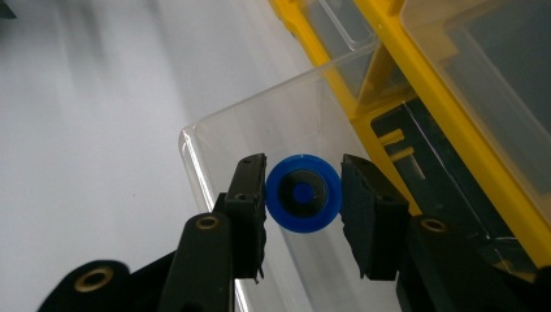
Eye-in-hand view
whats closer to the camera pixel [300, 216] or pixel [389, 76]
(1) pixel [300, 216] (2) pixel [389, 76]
1
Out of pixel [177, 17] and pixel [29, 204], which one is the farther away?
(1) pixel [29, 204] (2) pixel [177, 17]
2
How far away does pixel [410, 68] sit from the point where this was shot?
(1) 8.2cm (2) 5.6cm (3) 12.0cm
3
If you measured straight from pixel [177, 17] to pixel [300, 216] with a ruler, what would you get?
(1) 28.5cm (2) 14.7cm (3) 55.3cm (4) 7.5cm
1
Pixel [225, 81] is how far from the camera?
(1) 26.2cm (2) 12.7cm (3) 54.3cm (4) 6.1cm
1
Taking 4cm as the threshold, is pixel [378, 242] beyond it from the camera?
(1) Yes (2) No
1
